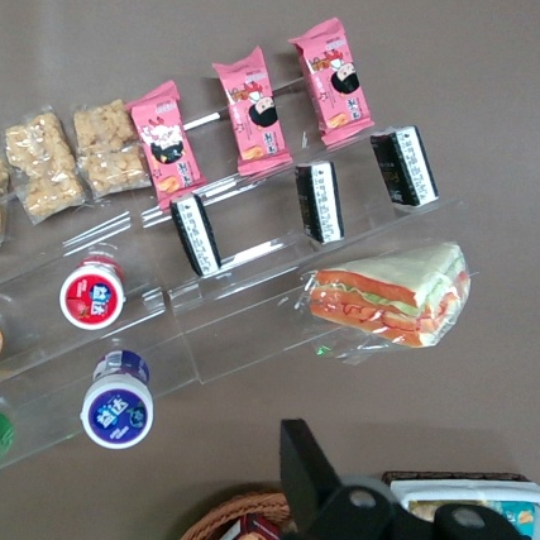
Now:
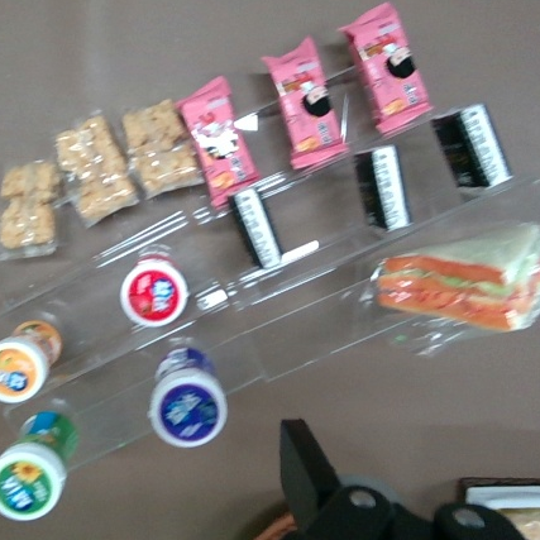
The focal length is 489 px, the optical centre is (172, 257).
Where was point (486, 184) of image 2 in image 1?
[415, 202]
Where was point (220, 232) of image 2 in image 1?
[166, 234]
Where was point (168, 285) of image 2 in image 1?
[106, 290]
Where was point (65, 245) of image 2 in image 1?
[12, 240]
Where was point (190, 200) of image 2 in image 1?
[138, 200]
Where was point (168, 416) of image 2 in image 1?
[99, 419]
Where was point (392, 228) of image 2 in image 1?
[327, 240]
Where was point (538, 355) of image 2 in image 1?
[460, 360]
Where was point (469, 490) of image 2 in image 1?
[392, 483]
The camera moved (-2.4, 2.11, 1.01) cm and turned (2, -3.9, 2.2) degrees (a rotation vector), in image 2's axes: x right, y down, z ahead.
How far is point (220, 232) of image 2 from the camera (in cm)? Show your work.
Match in image 1: (166, 234)
Lens distortion: small
Without the rotation = (166, 234) rotated by (-2, 3.9, -2.2) degrees = (199, 251)
Parallax in x = 199 − 220 = -21 px
Pixels from centre = 199 − 172 = 27 px
Depth = (focal length × move right − pixels from centre × move ahead) ÷ parallax = (489 × (-2.4) − 27 × 1.01) ÷ (-21) = (-1173.6 − 27.27) ÷ (-21) = -1200.87 ÷ (-21) = 57.2 cm
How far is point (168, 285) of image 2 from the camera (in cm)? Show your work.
Match in image 1: (106, 290)
Lens distortion: small
Without the rotation = (106, 290) rotated by (-2, 3.9, -2.2) degrees = (141, 309)
Parallax in x = 141 − 168 = -27 px
Pixels from centre = 141 − 172 = -31 px
Depth = (focal length × move right − pixels from centre × move ahead) ÷ parallax = (489 × (-2.4) − (-31) × 1.01) ÷ (-27) = (-1173.6 − (-31.31)) ÷ (-27) = -1142.29 ÷ (-27) = 42.3 cm
